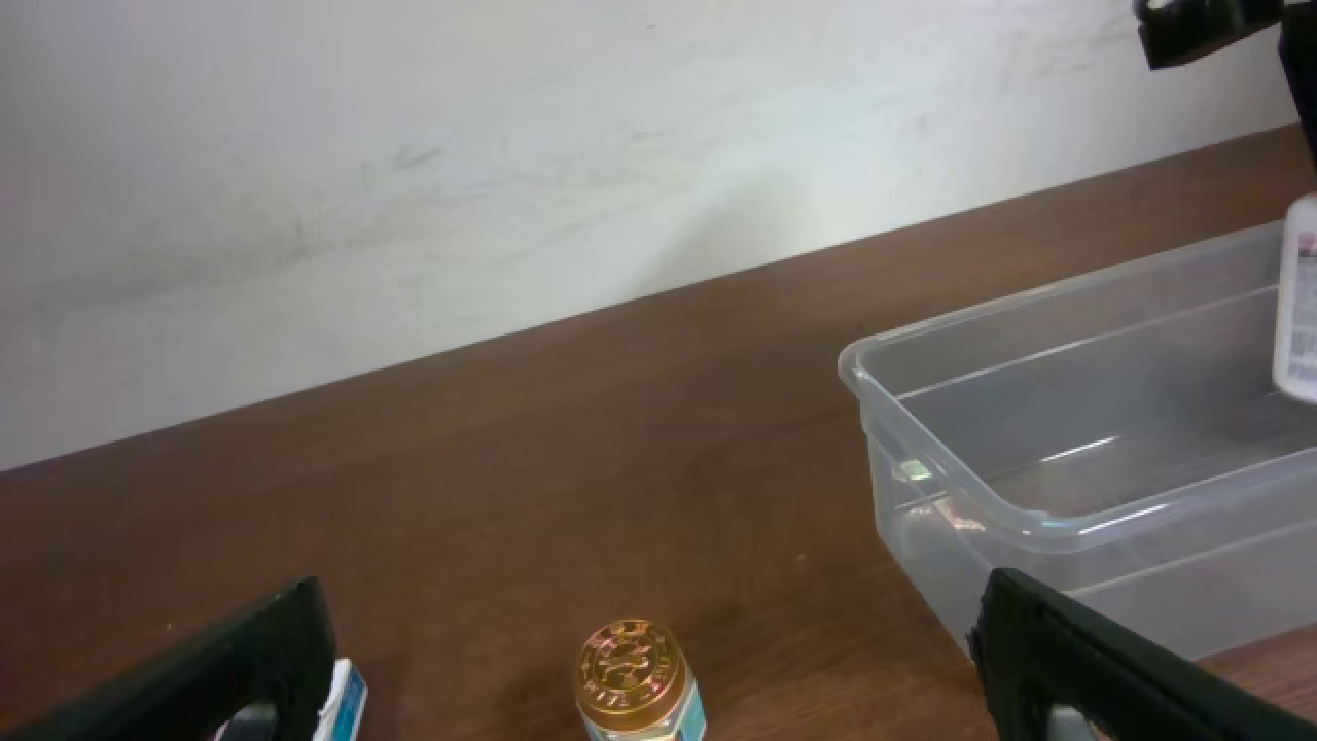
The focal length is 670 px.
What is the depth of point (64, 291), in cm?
52.1
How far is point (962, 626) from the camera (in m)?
0.267
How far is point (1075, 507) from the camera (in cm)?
31.7
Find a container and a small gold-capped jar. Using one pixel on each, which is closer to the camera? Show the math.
Container: at (1095, 455), depth ≈ 34.4 cm
Small gold-capped jar: at (638, 696), depth ≈ 21.6 cm
Comparison: 21.6 < 34.4
Closer to the camera: small gold-capped jar
